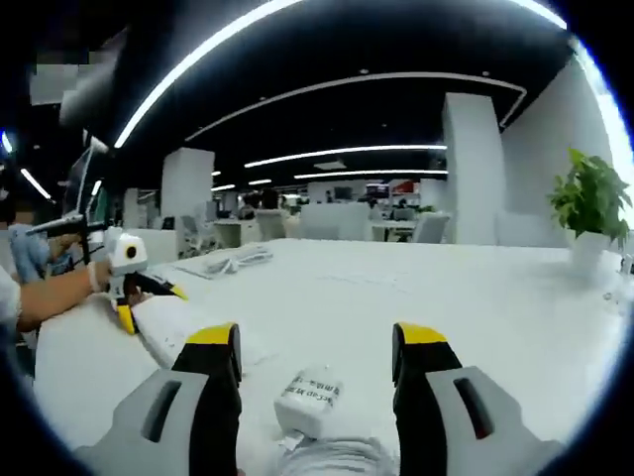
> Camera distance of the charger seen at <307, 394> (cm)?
It's roughly 11.0 cm from the lens.
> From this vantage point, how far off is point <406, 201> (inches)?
186.6 in, roughly.
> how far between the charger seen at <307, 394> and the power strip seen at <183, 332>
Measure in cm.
~16.6 cm
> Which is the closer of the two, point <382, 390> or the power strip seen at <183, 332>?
The closer one is point <382, 390>.
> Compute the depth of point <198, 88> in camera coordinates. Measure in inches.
About 87.4 in.
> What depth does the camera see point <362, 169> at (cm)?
I'd say 489.6 cm.
